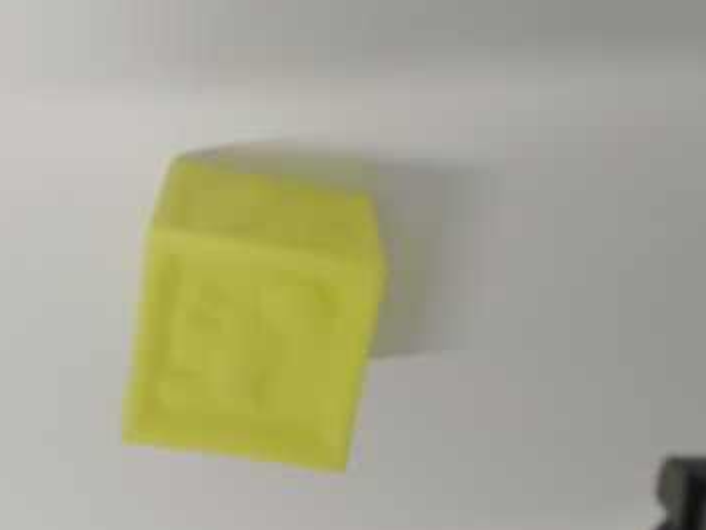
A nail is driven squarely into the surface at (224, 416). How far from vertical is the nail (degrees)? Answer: 8 degrees
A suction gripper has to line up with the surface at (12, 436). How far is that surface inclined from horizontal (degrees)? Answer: 0 degrees
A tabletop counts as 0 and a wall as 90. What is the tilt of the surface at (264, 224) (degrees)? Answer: 89 degrees
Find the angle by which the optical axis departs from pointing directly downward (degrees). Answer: 21 degrees
